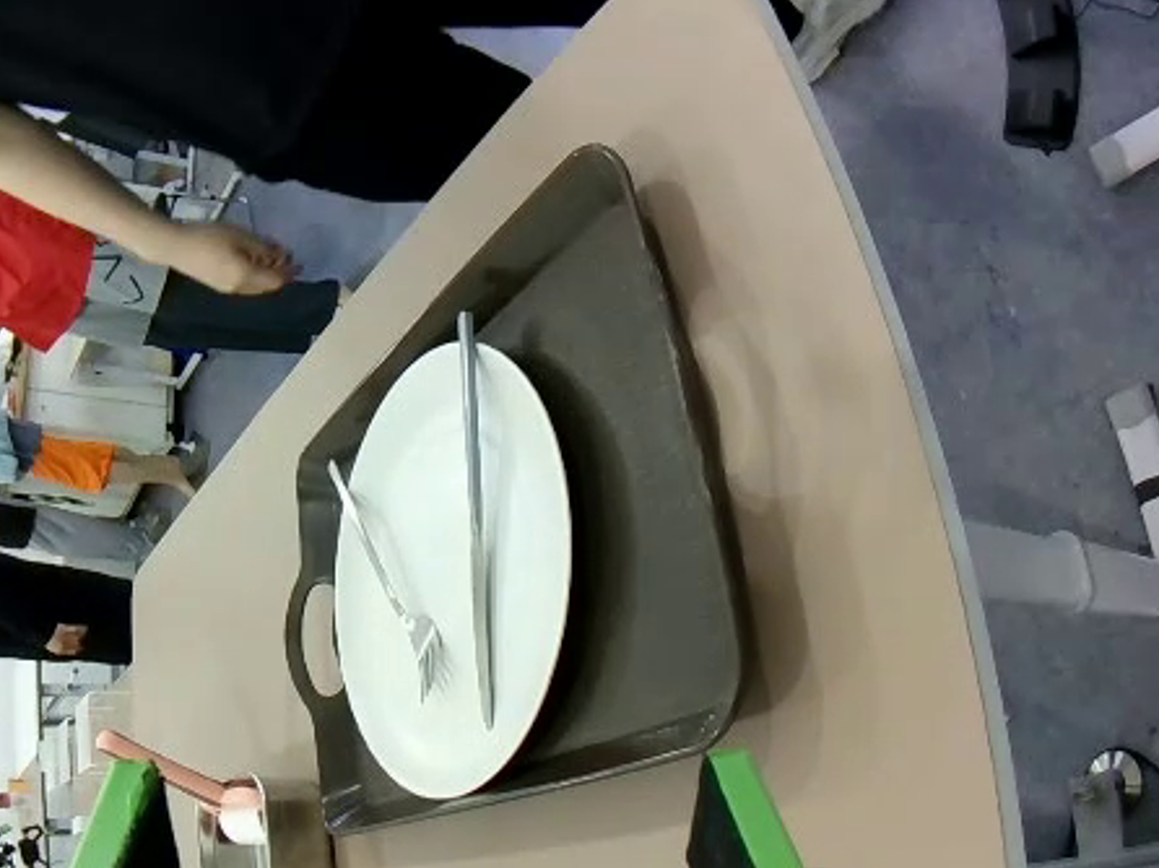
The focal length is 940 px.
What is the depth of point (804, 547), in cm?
34.4
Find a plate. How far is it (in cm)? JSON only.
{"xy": [435, 747], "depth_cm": 52.4}
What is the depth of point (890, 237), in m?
1.188
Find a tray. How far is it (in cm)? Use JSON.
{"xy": [562, 292], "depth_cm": 47.3}
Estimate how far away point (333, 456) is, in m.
0.663
